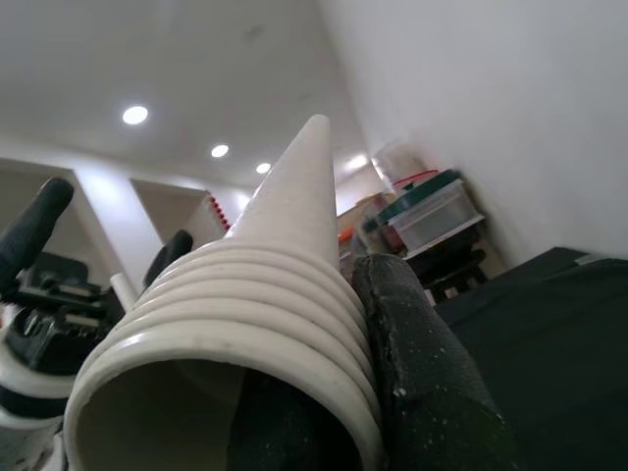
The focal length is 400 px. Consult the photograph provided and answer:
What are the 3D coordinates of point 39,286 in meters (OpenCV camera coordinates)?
(-0.163, 0.032, 0.237)

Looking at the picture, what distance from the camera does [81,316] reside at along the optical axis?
0.244 m

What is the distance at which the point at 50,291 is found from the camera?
0.238m

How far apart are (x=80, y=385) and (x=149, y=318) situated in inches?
0.56

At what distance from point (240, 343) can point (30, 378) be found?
23.5cm

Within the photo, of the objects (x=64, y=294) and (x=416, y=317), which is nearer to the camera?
(x=416, y=317)

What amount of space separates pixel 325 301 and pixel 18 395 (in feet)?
0.845

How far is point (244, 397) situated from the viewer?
6.8cm

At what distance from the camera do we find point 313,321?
0.217 feet

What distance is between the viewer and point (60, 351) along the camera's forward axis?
228 millimetres

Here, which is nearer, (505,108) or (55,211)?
(55,211)

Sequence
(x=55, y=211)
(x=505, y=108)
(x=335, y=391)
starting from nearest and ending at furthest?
(x=335, y=391) → (x=55, y=211) → (x=505, y=108)

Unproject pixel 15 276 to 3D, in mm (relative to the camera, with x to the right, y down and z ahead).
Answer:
(-169, 25, 226)

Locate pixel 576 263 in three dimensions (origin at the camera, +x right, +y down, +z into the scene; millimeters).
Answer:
(549, 65, 820)

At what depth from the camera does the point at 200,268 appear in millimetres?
71

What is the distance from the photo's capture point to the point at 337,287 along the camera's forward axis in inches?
2.79

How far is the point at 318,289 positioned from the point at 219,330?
0.057 ft

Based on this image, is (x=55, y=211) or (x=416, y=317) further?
(x=55, y=211)

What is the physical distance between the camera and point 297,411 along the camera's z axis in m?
0.061

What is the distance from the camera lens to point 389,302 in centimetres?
7.0

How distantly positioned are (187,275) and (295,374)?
2.7cm

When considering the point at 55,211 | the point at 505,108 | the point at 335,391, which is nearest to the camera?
the point at 335,391
